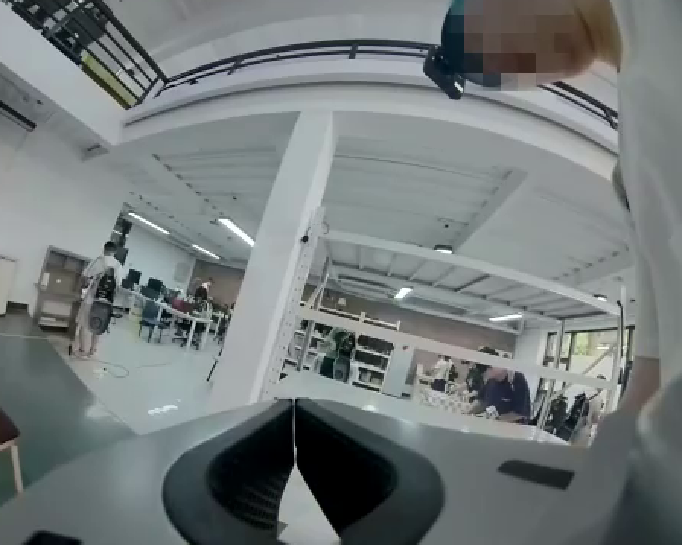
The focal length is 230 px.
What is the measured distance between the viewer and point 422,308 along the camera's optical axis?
14.811 ft

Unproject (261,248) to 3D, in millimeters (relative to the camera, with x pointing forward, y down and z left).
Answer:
(1080, -121, 389)

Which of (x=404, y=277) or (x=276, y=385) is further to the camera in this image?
(x=404, y=277)

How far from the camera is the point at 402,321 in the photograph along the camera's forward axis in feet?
15.250

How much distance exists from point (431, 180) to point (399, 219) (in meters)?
0.851

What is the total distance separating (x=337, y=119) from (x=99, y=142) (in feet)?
8.700

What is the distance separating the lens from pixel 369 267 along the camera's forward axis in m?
1.623

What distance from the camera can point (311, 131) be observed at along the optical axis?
125.4 centimetres

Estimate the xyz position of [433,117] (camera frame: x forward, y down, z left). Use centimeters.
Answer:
(122.7, -89.9, -56.8)

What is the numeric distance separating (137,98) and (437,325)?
615.2 centimetres

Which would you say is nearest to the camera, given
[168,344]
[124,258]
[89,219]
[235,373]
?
[235,373]

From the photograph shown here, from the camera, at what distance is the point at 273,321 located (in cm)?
100.5

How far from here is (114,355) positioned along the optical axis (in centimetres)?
227.5

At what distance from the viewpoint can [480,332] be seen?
4.512 m

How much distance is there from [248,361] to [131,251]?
5004mm

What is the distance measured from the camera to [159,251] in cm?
426.1

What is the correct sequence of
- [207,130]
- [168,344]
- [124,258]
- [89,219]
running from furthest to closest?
[168,344] > [124,258] > [89,219] > [207,130]

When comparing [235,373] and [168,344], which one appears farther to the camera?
[168,344]

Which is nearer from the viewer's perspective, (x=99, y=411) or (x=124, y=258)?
(x=99, y=411)

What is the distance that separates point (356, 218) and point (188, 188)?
2.626 m

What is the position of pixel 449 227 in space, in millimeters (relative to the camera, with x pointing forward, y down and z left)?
(2799, -555, -1345)

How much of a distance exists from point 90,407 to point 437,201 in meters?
3.740

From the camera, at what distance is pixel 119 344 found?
8.859ft
